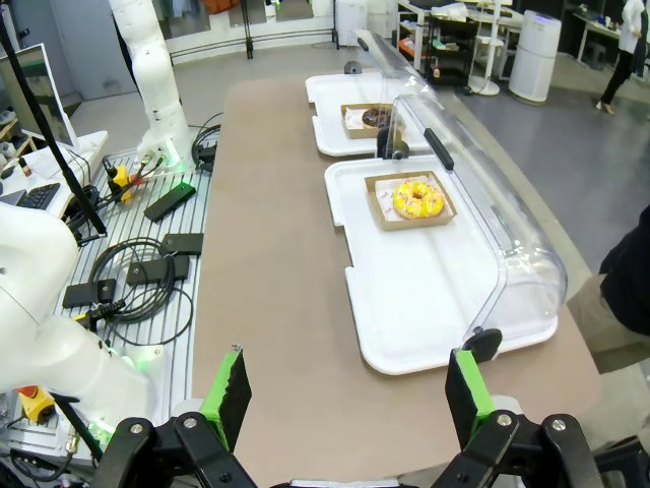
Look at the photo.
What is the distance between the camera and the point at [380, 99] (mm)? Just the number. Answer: 986
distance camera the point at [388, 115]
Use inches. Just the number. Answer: 33.6
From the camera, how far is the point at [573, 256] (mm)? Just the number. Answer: 1725
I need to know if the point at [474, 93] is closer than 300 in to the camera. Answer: Yes
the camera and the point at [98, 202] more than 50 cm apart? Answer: Yes
